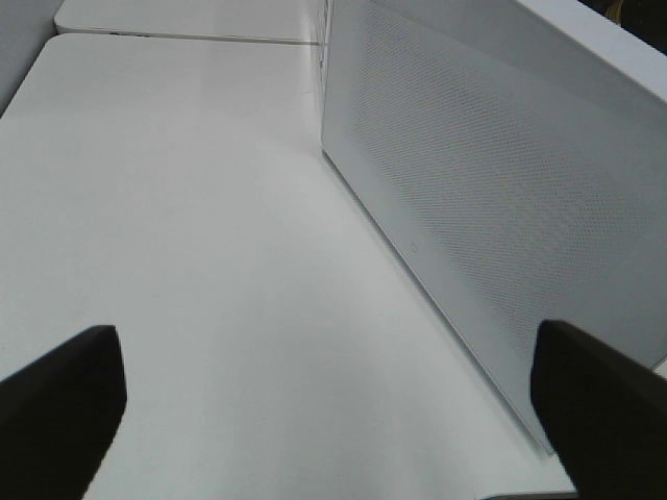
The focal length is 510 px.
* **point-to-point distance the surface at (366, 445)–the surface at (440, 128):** 226 mm
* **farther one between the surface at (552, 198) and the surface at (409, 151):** The surface at (409, 151)
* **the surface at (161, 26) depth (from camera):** 711 mm
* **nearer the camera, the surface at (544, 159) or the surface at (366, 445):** The surface at (544, 159)
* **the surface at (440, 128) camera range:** 358 mm
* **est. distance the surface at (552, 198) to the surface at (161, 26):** 612 mm
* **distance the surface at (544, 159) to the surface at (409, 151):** 132 mm
